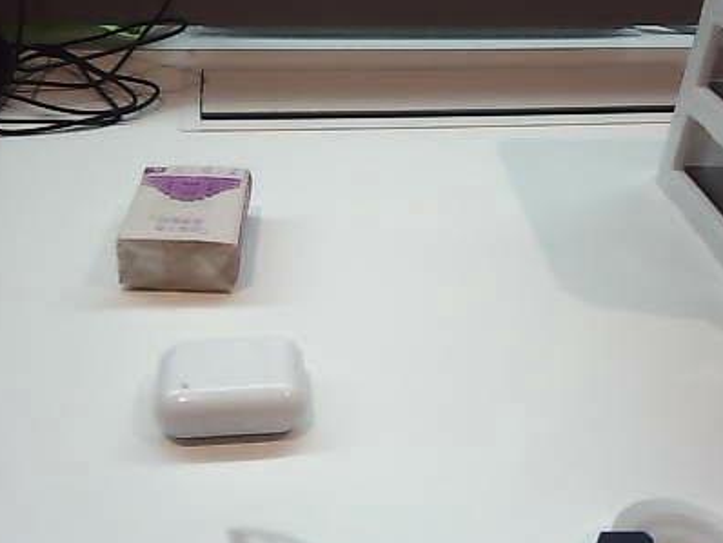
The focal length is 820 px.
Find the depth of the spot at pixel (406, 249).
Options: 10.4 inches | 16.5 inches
16.5 inches
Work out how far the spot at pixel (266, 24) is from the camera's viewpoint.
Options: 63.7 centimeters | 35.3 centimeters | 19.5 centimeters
63.7 centimeters
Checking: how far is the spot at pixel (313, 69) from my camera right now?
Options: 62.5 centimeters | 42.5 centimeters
62.5 centimeters
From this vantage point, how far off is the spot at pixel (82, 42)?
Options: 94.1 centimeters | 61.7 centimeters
61.7 centimeters
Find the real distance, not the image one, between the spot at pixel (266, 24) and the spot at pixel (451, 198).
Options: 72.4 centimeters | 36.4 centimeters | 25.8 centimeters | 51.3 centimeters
25.8 centimeters
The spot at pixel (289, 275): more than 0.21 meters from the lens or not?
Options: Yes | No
Yes
